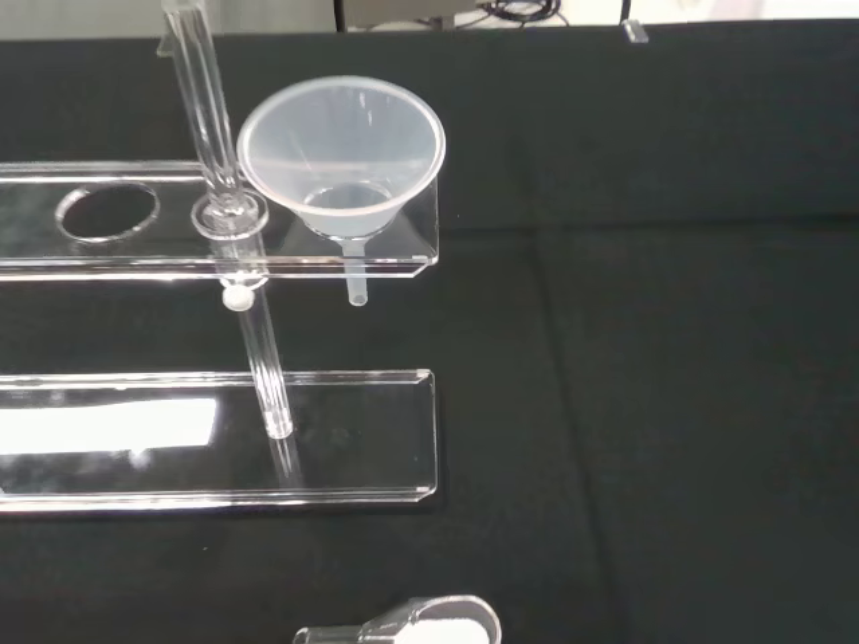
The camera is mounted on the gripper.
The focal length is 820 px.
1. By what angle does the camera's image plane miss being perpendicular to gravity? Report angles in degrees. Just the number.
43
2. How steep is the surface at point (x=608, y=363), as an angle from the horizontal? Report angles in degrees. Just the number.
0
